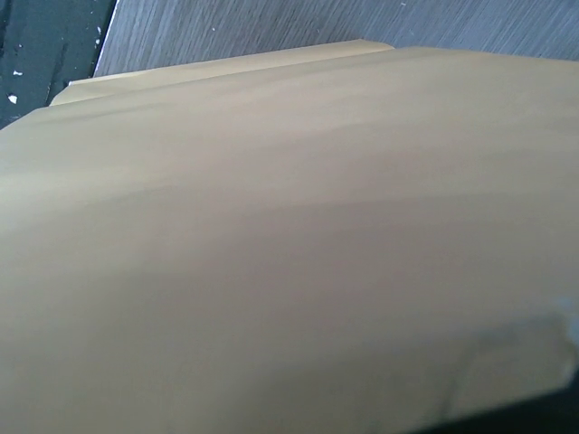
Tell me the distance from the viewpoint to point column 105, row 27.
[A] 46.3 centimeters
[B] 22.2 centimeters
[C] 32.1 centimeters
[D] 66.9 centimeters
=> [B]
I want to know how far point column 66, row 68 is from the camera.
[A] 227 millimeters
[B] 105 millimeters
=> [A]
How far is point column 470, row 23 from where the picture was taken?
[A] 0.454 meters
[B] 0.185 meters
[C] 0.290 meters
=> [C]
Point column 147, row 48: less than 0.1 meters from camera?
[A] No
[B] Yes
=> [A]
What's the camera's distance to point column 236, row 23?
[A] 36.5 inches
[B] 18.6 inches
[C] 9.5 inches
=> [C]
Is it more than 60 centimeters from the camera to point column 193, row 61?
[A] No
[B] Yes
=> [A]
